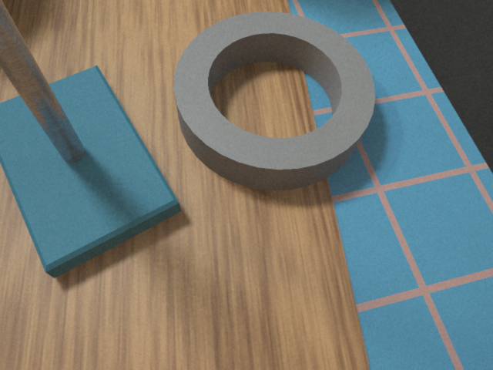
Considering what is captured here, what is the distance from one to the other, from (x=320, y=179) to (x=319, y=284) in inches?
2.28

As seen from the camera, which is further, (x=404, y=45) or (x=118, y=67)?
(x=404, y=45)

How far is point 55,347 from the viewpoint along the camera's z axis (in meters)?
0.186

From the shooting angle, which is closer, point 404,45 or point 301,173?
point 301,173

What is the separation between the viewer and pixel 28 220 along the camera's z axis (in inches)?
7.76

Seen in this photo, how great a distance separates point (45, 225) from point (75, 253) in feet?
0.069

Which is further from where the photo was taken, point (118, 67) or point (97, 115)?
point (118, 67)

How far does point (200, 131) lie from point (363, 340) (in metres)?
0.130

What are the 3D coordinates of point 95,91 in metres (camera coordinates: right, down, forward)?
(-0.086, -0.053, 0.234)

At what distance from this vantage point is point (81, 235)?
0.195 metres

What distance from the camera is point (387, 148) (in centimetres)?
24.6

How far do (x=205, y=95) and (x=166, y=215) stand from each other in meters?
0.069

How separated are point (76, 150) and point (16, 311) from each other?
8.1cm

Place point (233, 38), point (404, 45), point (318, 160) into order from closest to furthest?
point (318, 160) → point (233, 38) → point (404, 45)

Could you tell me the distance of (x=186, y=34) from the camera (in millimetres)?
279

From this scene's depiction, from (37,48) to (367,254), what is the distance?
9.47 inches

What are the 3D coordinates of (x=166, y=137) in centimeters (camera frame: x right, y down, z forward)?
(-4.7, -2.8, 24.0)

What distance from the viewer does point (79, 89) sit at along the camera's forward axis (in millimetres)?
234

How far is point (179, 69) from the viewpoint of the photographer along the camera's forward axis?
0.233 metres

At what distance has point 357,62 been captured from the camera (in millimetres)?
242

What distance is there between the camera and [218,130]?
0.215 meters

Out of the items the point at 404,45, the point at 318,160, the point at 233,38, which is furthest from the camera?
the point at 404,45

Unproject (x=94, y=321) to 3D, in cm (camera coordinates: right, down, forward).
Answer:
(-7.1, 6.4, 19.2)
